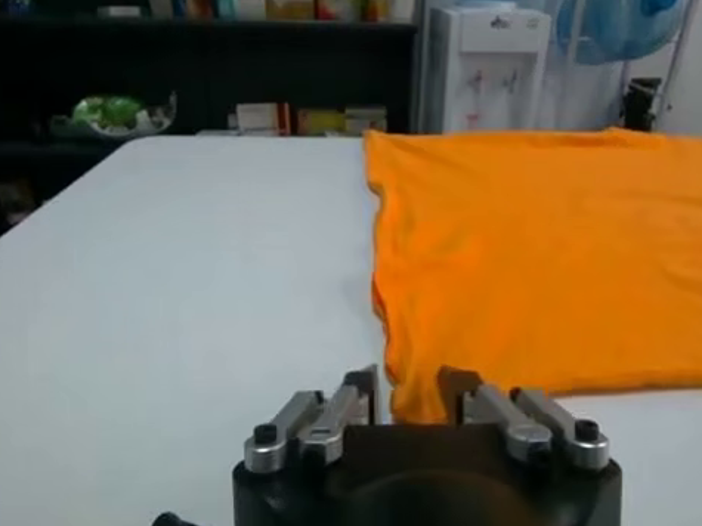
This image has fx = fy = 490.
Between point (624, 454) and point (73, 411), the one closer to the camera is point (624, 454).
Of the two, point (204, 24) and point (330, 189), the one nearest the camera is point (330, 189).
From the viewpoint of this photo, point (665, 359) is 236 millimeters away.
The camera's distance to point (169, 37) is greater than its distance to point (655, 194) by 1277 millimeters.
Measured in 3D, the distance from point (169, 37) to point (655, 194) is 1709 millimeters.
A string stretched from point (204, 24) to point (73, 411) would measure 1503 millimeters.
